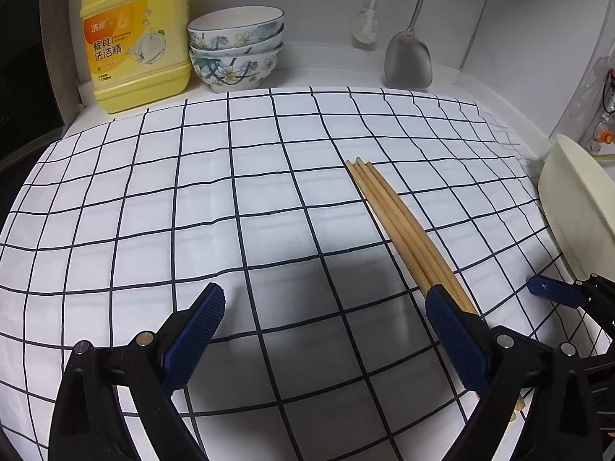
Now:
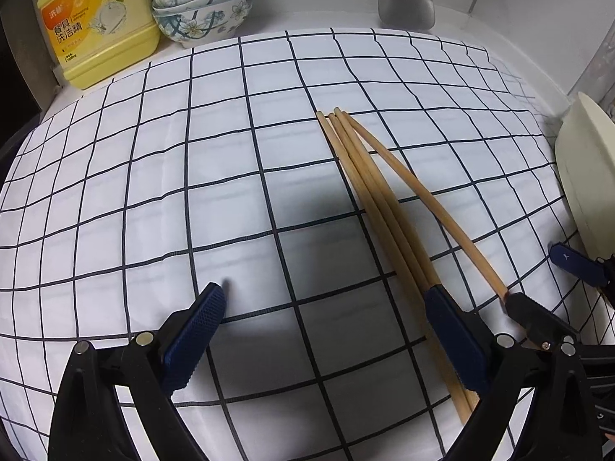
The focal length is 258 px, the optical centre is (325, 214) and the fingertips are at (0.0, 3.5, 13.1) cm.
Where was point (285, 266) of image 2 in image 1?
[332, 284]
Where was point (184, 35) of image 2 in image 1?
[219, 79]
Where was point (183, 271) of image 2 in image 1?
[240, 286]
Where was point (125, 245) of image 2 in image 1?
[174, 262]
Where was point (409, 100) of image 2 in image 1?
[415, 153]
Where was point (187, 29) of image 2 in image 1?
[223, 74]
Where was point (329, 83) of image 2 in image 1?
[351, 137]
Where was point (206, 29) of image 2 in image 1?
[240, 77]
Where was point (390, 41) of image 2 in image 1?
[396, 100]
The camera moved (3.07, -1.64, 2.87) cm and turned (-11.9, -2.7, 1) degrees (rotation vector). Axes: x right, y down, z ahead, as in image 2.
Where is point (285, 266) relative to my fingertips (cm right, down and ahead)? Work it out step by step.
Same point in image 1: (332, 284)
Lens distortion: small
Without the rotation = (332, 284) rotated by (11.9, 2.7, -1) degrees = (345, 229)
Shift in x = 345 - 285 = 60 px
Pixels from centre = 345 - 325 = 20 px
Depth = (focal length * move right - pixels from centre * move ahead) / shift = (258 * 3.07 - 20 * 2.87) / 60 = (792.06 - 57.4) / 60 = 734.66 / 60 = 12.2 cm
Right of the camera = (x - centre x) * depth / focal length = (285 - 325) * 12.2 / 258 = -1.9 cm
Down from the camera = (y - centre y) * depth / focal length = (266 - 214) * 12.2 / 258 = 2.5 cm
Offset = (right, down, depth) - fingertips = (-1.9, 2.5, 12.2) - (0.0, 3.5, 13.1) = (-1.9, -1.0, -0.9) cm
Between the fingers? maybe
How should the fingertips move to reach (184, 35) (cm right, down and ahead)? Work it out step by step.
Same point in image 1: (219, 79)
Lens distortion: too large to triangulate
Depth by eye ~ 18.5 cm
Right of the camera ~ -14.3 cm
Down from the camera ~ -18.1 cm
Offset = (right, down, depth) - fingertips = (-14.3, -18.1, 18.5) - (0.0, 3.5, 13.1) = (-14.3, -21.6, 5.4) cm
Between the fingers? no
